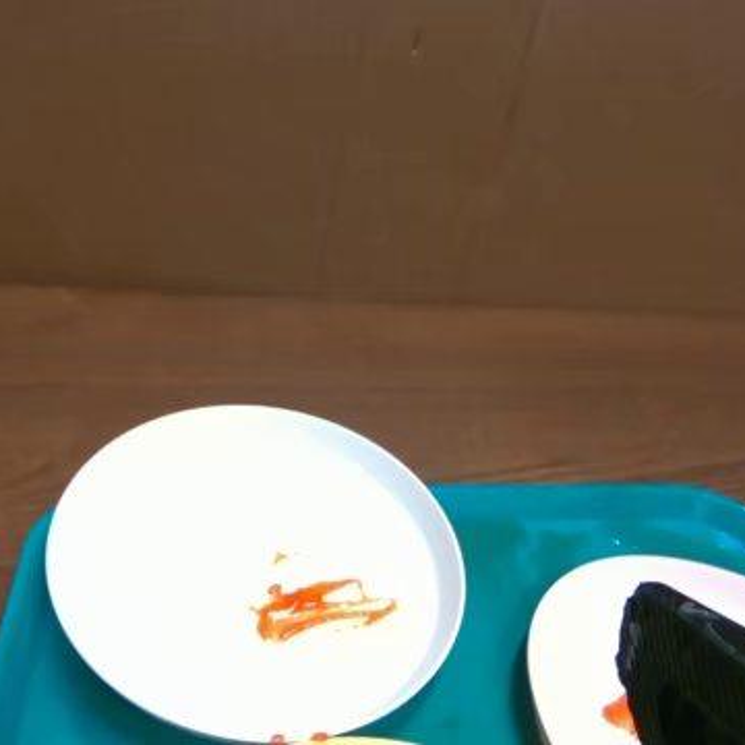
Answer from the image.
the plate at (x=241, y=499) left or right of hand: Left
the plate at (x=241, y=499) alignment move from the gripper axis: 2.9 cm to the left, 14.2 cm down
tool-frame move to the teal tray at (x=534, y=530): 13.4 cm to the right, 17.2 cm down, 22.9 cm forward
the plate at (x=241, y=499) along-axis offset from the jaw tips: 21.6 cm
